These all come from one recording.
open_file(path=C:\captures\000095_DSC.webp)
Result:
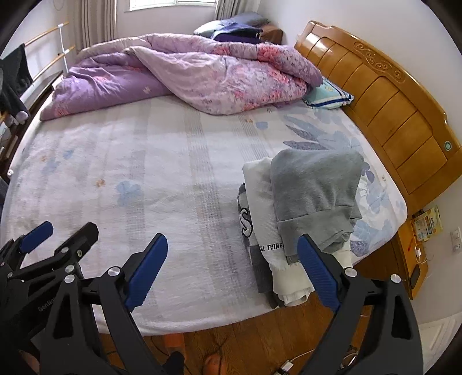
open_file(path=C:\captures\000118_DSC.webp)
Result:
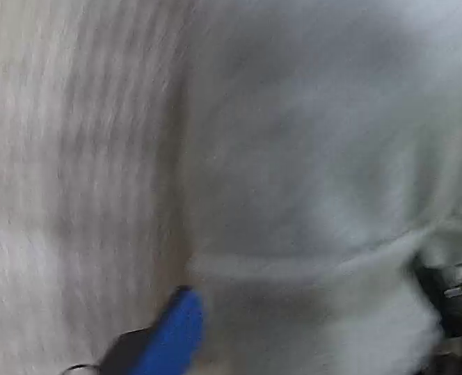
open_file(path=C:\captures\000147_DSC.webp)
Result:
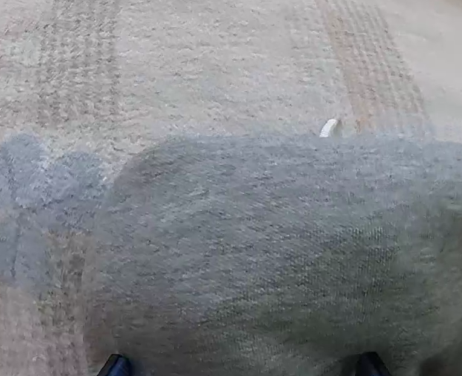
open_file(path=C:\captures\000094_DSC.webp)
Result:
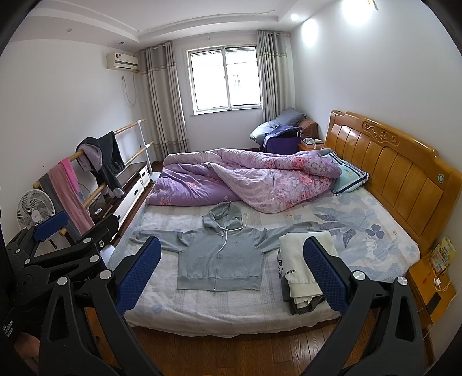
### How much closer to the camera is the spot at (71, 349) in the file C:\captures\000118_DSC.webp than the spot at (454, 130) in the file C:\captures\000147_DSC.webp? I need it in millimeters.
68 millimetres

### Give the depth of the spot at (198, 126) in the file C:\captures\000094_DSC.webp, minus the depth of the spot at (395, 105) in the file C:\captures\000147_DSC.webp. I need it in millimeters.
3271 millimetres

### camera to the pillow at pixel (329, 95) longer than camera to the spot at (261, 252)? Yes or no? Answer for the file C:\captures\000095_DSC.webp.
Yes

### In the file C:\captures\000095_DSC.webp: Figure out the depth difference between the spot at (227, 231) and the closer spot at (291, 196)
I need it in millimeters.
Roughly 159 millimetres

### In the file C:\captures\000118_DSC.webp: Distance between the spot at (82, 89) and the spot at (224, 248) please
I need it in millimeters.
Roughly 91 millimetres

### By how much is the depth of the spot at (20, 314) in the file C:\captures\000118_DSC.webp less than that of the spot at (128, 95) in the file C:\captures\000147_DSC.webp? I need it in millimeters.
41 millimetres

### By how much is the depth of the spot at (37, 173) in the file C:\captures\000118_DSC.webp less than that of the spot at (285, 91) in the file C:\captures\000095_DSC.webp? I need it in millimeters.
614 millimetres

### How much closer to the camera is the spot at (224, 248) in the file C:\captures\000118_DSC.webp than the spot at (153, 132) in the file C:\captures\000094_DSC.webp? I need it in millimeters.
3264 millimetres

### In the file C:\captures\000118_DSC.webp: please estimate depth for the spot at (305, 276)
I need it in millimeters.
Roughly 156 millimetres

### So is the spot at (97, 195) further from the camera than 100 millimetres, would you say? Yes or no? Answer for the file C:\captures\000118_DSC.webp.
Yes

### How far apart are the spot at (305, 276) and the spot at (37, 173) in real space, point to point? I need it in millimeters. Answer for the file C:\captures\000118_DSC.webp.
Roughly 120 millimetres

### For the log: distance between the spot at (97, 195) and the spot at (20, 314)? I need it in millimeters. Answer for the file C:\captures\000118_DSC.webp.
Roughly 68 millimetres

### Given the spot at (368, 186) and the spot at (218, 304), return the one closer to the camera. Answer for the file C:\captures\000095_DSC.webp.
The spot at (218, 304)

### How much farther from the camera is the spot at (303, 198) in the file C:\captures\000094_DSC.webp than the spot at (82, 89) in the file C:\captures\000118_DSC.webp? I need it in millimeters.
1094 millimetres

